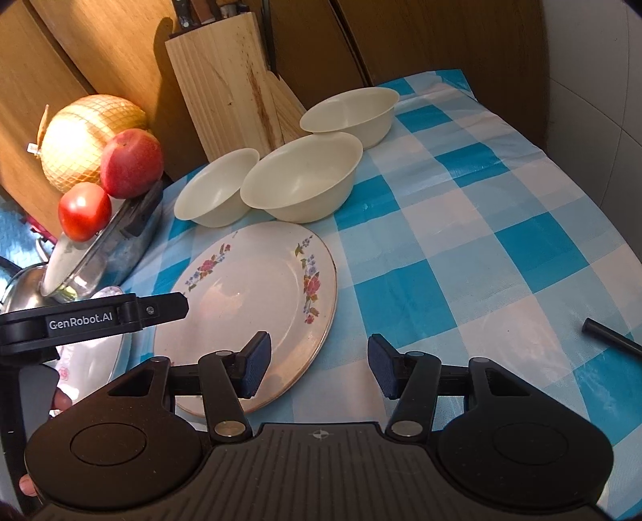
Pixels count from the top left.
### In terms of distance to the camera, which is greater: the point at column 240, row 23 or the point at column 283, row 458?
The point at column 240, row 23

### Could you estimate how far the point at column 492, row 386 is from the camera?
7.4 cm

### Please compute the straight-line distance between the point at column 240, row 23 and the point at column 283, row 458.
38.7 cm

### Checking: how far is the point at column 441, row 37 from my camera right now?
33.0 cm

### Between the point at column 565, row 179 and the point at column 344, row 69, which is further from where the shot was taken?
The point at column 344, row 69

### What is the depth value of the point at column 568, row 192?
18.2 cm

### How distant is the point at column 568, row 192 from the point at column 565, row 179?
1.8 cm

